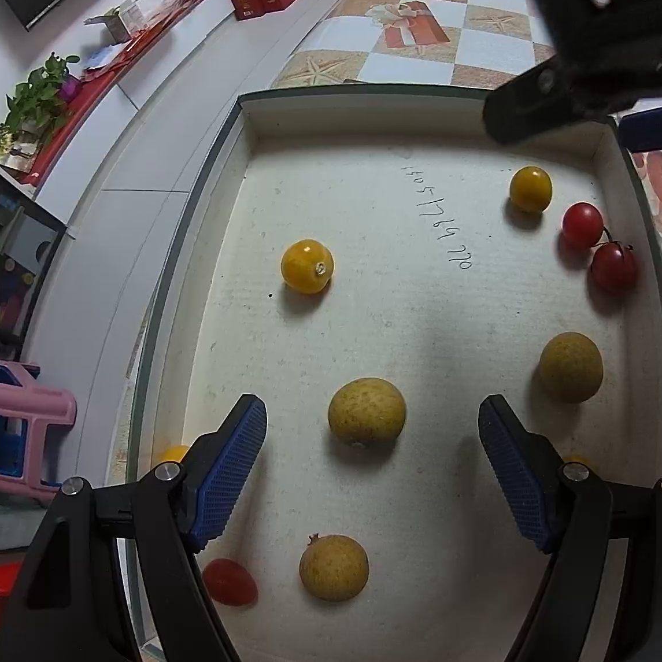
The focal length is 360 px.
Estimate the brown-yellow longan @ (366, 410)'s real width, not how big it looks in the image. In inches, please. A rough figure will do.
~1 in.
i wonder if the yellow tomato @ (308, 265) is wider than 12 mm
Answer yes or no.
Yes.
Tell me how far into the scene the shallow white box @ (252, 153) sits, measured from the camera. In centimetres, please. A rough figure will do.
~19 cm.
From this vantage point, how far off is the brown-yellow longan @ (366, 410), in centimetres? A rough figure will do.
~11 cm.
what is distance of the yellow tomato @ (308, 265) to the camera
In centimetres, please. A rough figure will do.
~14 cm.
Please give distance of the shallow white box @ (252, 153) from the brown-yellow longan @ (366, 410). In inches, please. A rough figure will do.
~6 in.
